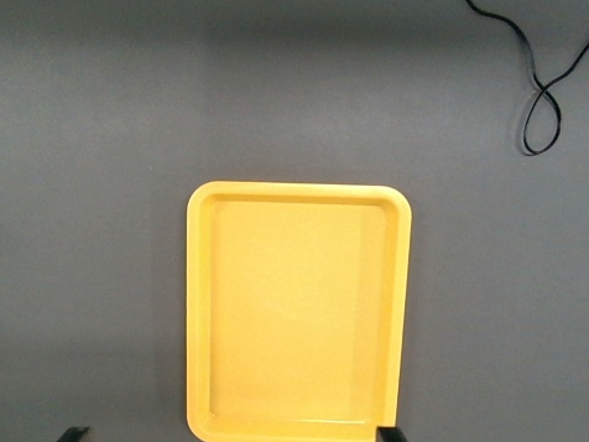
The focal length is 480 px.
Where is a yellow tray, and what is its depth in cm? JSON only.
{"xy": [298, 266], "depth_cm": 60.7}
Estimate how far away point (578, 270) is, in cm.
59.4
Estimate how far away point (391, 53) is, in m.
0.565
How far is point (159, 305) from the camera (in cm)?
62.5
